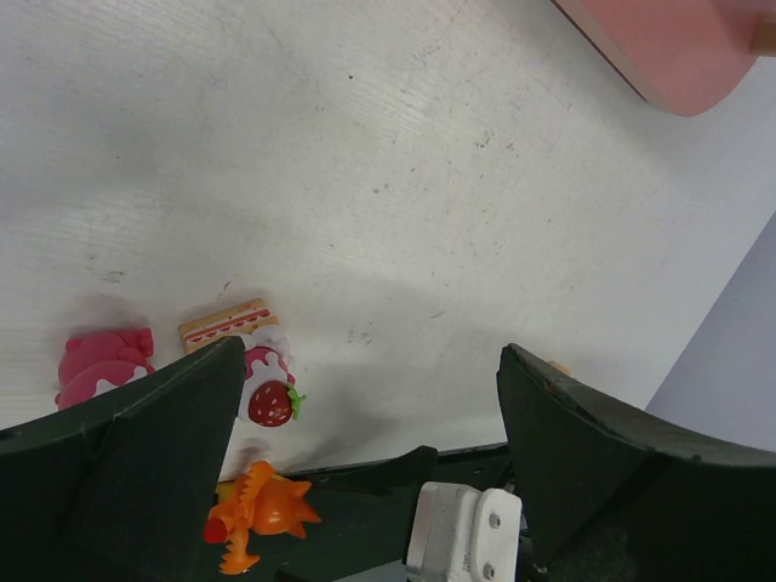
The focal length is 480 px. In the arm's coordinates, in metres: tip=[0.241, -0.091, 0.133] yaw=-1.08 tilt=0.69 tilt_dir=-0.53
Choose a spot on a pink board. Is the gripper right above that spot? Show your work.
Pink board: pixel (683, 53)
Spot straight below the gripper: (237, 224)
Error right in the picture ≈ 0.313 m
Error up in the picture ≈ 0.065 m
Picture right, in the arm's axes = (cos(yaw), sin(yaw)) = (cos(-1.08), sin(-1.08)) = (0.471, -0.882)
Picture up, in the arm's axes = (-sin(yaw), cos(yaw)) = (0.882, 0.471)
Move = error right × picture right + error up × picture up = 0.313 × (0.471, -0.882) + 0.065 × (0.882, 0.471) = (0.205, -0.245) m
Target = tip + move = (0.241, -0.091) + (0.205, -0.245) = (0.446, -0.336) m
Length of the move = √(0.205² + (-0.245)²) = 0.319 m
Lined up (within 0.02 m)? 0.319 ≥ 0.02, so no
